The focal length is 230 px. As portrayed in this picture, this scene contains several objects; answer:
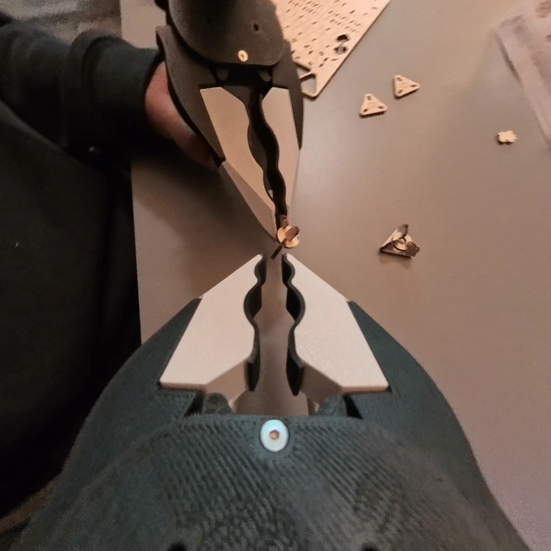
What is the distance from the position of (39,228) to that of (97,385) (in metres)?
0.154

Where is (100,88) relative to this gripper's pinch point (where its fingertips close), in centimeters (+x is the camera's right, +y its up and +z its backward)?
(-15.1, 14.6, -4.6)

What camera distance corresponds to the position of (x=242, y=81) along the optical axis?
0.512ft

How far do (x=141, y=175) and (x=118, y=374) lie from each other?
0.242m

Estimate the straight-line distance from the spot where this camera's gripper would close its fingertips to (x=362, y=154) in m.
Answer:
0.175

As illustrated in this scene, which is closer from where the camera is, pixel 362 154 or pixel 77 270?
pixel 77 270

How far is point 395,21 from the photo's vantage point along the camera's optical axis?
0.287 meters

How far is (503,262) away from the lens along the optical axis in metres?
0.218

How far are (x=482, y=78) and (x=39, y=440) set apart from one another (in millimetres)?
572

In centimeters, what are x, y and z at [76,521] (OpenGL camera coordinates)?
(-3.4, -4.1, -3.9)

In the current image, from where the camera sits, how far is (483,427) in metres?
0.187

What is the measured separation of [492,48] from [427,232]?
0.849 ft

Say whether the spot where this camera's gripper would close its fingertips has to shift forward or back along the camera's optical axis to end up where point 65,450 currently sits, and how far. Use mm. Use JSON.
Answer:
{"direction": "forward", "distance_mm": 78}

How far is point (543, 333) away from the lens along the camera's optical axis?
0.203 meters

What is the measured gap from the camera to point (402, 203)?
0.234m

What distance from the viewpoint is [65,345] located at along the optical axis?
18.8cm

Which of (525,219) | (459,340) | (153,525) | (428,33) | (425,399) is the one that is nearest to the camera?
(153,525)

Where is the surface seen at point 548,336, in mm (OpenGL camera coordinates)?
(239, -53, -202)

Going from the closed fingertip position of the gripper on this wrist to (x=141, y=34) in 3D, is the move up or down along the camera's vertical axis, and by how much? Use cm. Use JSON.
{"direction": "up", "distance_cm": 28.4}

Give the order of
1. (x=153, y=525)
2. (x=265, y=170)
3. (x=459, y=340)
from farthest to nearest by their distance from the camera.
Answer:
1. (x=459, y=340)
2. (x=265, y=170)
3. (x=153, y=525)

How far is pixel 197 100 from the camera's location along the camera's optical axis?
13.5 centimetres

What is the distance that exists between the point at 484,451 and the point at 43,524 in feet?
0.880

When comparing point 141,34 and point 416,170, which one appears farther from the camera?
point 141,34

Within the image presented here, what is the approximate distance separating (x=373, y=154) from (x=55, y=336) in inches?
13.26

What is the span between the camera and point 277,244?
0.225m

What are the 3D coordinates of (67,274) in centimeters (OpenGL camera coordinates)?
(-17.6, 0.1, -19.6)

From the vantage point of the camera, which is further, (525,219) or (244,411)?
(525,219)
